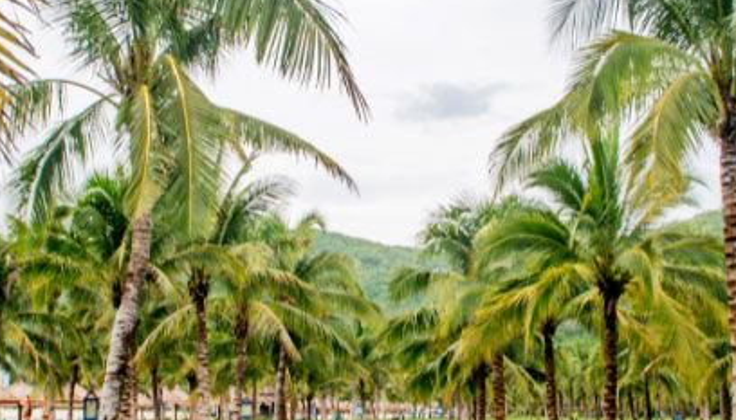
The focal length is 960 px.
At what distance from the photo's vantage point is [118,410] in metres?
13.1

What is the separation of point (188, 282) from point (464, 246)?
807cm

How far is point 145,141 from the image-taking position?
33.0ft

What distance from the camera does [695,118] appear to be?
39.9 ft

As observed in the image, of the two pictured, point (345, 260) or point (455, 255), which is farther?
point (345, 260)

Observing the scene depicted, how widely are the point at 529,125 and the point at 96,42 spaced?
6085mm

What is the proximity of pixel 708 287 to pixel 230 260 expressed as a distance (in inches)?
438

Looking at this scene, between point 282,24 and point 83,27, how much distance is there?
6.29m

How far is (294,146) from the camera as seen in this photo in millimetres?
13385

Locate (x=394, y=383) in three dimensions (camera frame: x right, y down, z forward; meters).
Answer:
(1.87, 12.34, 67.84)

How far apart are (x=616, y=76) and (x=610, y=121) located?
1.09 m

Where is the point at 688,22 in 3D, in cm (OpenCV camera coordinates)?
(443, -259, 1319)

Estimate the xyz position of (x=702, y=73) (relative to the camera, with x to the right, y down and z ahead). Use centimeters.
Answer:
(429, -176, 1219)

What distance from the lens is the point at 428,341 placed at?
32.5 meters

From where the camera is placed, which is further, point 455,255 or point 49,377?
point 49,377

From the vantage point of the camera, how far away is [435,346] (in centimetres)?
3183

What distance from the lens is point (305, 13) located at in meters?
7.85

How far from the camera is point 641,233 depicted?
17713 millimetres

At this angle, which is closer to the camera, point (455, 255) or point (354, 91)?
point (354, 91)

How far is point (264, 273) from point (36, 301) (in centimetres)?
655

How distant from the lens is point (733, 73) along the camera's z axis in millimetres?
12973

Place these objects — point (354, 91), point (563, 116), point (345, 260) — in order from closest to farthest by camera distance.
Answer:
1. point (354, 91)
2. point (563, 116)
3. point (345, 260)

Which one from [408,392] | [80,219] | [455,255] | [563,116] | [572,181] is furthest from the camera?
[408,392]
